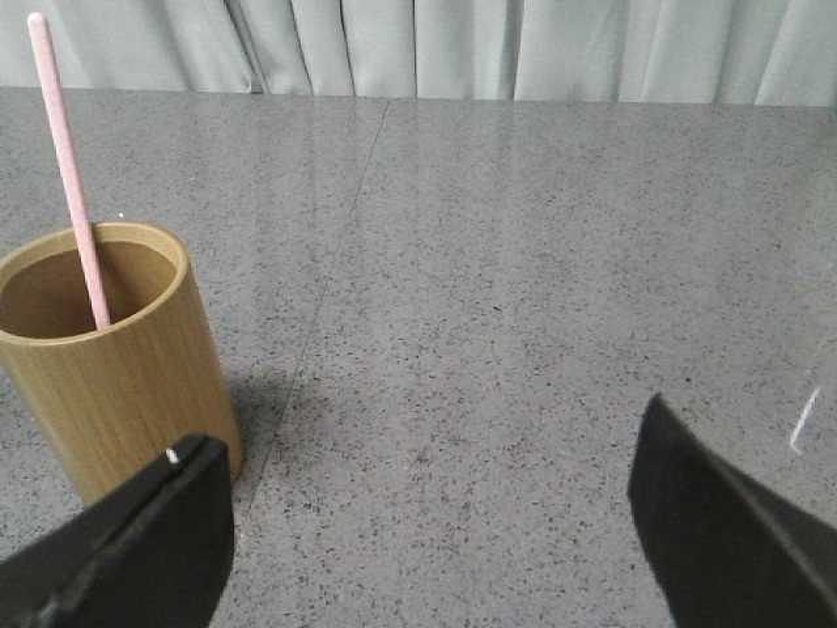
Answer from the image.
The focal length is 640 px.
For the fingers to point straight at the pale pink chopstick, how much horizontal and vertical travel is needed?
Shift it 159 millimetres left and 82 millimetres up.
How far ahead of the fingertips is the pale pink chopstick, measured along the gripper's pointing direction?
Roughly 192 millimetres ahead of the tips.
